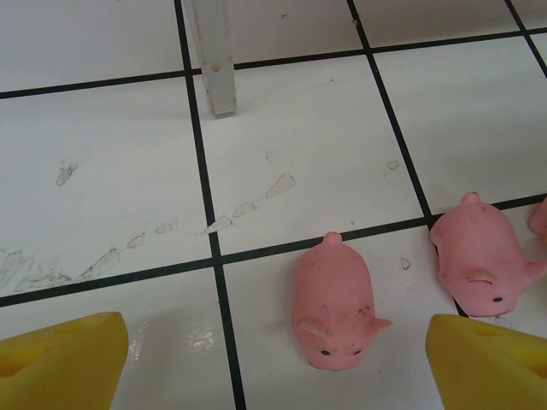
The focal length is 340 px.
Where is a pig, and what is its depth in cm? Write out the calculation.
Pixel: (333, 302)
Edges: (308, 250), (358, 365)
Span in pixels = √((358 − 308)² + (365 − 250)²) = 125 px
Actual span ≈ 4.5 cm
Depth = focal length × actual span ÷ span in pixels = 340 × 4.5 ÷ 125 = 12.2 cm
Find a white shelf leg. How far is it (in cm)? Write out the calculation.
Pixel: (213, 56)
Edges: (200, 59), (232, 56)
Span in pixels = √((232 − 200)² + (59 − 56)²) = 32 px
Actual span ≈ 1.2 cm
Depth = focal length × actual span ÷ span in pixels = 340 × 1.2 ÷ 32 = 12.8 cm
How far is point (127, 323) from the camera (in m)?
0.14
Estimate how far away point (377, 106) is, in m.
0.18
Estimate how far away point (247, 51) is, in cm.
18.3
